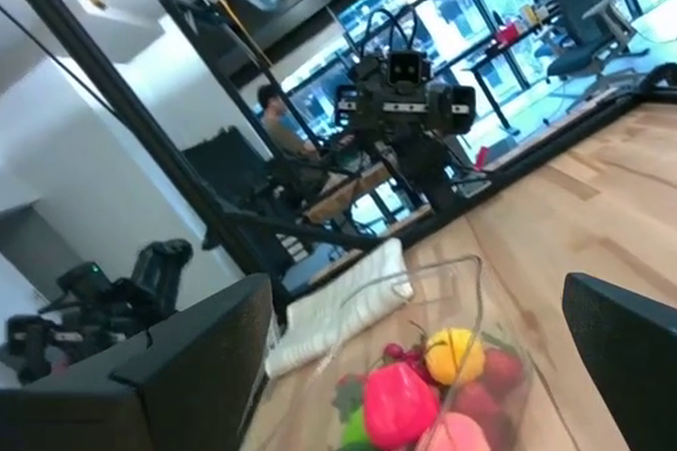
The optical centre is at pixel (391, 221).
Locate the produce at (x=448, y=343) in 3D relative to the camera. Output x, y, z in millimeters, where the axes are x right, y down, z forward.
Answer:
(48, 102, 348)
